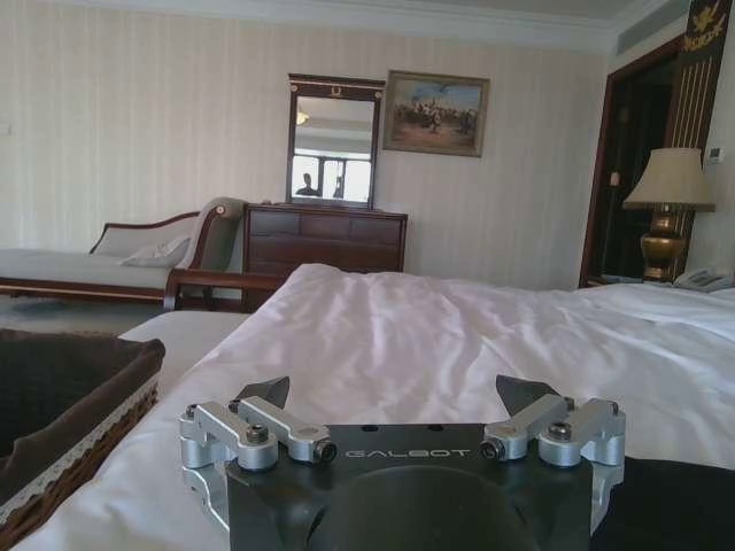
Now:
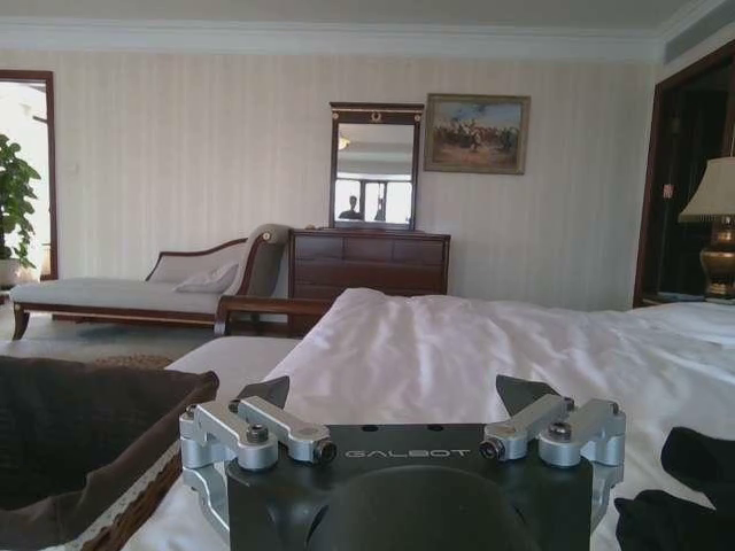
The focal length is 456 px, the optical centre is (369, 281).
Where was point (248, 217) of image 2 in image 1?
[201, 190]
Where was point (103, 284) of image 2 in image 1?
[42, 256]
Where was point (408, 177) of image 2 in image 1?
[367, 155]
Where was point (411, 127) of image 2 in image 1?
[371, 104]
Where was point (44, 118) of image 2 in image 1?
out of view
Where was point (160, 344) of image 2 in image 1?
[105, 320]
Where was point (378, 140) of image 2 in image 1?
[337, 116]
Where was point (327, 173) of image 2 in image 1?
[285, 149]
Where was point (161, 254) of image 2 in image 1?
[106, 226]
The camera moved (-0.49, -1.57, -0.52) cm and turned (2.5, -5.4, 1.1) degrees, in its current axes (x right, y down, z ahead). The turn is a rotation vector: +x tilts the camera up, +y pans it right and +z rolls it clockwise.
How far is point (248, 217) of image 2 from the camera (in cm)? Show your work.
Match in image 1: (201, 190)
Lens distortion: small
Without the rotation = (201, 190) rotated by (-2.5, 5.4, -1.1) degrees = (248, 216)
Disparity in y = 216 - 217 = -1 px, too small to triangulate
Estimated depth: about 373.6 cm
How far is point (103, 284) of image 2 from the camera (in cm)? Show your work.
Match in image 1: (42, 256)
Lens distortion: small
Without the rotation = (42, 256) rotated by (-2.5, 5.4, -1.1) degrees = (103, 282)
Disparity in y = 282 - 284 = -2 px, too small to triangulate
Estimated depth: about 341.9 cm
